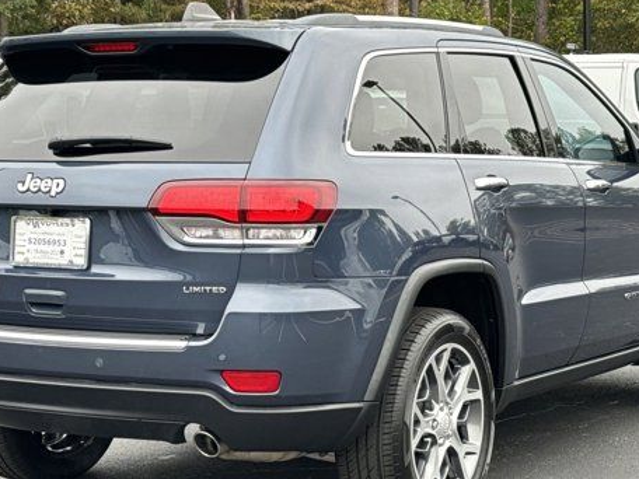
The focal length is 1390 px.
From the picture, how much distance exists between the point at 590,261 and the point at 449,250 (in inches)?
50.1

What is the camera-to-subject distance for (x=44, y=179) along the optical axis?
176 inches

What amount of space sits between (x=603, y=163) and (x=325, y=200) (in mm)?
2182

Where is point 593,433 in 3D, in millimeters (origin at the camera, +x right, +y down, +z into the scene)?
(1272, 901, 6424)

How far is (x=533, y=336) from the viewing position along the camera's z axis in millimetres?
5334

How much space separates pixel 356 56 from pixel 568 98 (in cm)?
166

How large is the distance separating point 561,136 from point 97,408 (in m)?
2.46

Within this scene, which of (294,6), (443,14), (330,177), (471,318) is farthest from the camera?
(294,6)

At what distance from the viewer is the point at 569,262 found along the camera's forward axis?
18.4 ft

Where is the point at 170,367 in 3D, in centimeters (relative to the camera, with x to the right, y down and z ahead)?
(-45, 39, 420)

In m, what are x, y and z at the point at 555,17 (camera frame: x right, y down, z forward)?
(9.38, -8.82, 55.39)

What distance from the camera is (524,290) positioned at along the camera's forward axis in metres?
5.27

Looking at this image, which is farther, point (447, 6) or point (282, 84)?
point (447, 6)

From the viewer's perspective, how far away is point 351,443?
14.6ft

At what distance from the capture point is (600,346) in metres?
5.94

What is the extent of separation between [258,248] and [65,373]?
75cm

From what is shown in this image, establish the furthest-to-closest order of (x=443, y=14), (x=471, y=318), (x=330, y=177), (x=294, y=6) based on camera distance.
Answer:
(x=294, y=6) > (x=443, y=14) > (x=471, y=318) > (x=330, y=177)

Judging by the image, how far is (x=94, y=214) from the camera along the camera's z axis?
4366mm

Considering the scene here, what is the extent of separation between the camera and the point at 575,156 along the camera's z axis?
5891 millimetres

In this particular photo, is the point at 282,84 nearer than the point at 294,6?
Yes

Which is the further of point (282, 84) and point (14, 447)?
point (14, 447)

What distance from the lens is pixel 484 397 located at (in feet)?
16.4

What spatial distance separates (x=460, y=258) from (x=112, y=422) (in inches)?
52.2
